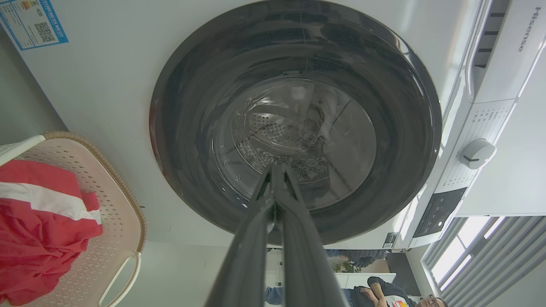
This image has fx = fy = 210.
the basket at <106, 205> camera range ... 0.41 m.
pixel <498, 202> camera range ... 0.46 m.
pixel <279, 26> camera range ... 0.25 m.
